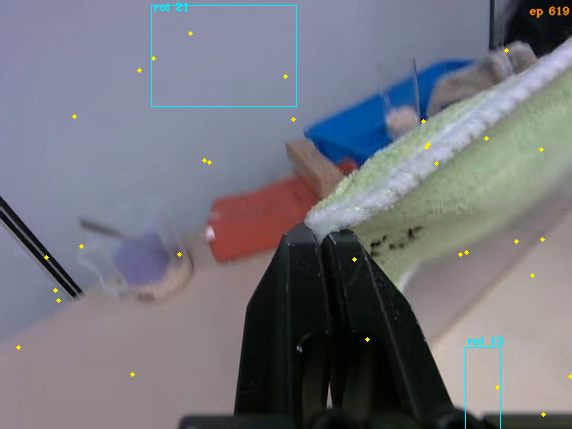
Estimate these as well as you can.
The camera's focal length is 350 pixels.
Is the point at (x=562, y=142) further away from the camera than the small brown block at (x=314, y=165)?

No

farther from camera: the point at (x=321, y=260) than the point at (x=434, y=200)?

No

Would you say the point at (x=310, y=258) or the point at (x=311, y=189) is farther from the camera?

The point at (x=311, y=189)

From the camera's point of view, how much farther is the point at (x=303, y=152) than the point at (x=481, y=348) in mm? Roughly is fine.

About 235 mm

